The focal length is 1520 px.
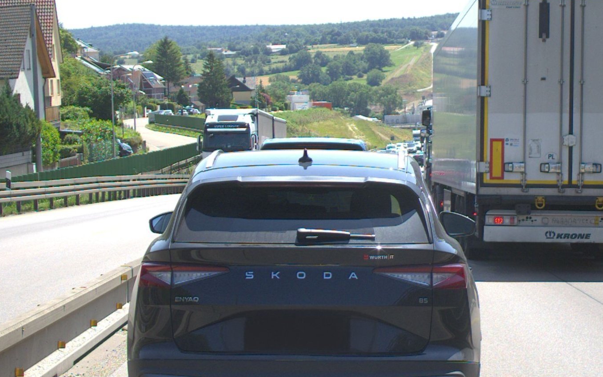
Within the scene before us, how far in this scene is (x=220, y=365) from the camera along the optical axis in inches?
277

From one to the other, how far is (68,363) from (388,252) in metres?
4.60

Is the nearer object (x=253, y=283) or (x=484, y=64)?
(x=253, y=283)

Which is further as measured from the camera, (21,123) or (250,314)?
(21,123)

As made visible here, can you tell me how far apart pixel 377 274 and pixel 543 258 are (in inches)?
696

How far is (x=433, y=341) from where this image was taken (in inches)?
275

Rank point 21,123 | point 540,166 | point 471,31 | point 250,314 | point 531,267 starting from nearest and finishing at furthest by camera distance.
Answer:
1. point 250,314
2. point 540,166
3. point 531,267
4. point 471,31
5. point 21,123

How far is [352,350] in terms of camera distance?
274 inches

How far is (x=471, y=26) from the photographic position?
25405 millimetres

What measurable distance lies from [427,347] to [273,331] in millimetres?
718

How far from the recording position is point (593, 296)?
17512 millimetres

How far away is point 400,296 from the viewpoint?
7048 millimetres

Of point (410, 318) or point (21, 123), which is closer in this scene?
point (410, 318)

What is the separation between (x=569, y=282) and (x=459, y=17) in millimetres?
3865

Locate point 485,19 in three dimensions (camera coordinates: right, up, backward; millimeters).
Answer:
(2709, 2472, -22427)

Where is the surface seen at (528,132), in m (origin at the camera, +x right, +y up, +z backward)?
(3.08, 0.76, -20.57)

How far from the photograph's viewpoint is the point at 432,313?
22.9 feet

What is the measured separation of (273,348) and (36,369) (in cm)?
361

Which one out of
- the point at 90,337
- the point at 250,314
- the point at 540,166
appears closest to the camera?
the point at 250,314

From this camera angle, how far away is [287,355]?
7.01 m

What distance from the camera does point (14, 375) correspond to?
9.56 meters

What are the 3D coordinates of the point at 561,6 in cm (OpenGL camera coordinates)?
(352, 245, -2050)

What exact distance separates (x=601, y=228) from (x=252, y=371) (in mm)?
14378
